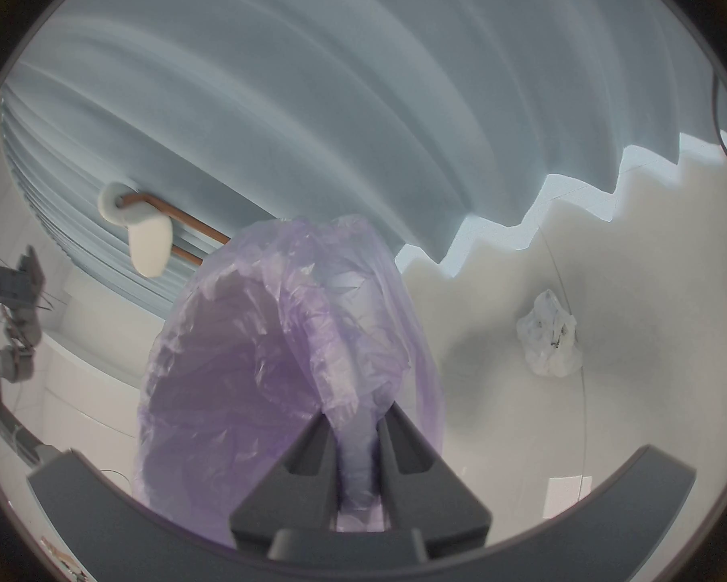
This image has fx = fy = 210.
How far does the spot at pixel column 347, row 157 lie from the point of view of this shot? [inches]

The spot at pixel column 347, row 157 sits about 11.2 in away.

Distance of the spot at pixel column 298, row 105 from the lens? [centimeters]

The spot at pixel column 298, row 105 sits about 22.2 cm away.

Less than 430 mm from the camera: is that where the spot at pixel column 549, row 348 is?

Yep.

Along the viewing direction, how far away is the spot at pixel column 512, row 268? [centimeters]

About 34.4 cm.

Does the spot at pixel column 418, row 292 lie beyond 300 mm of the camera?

Yep.

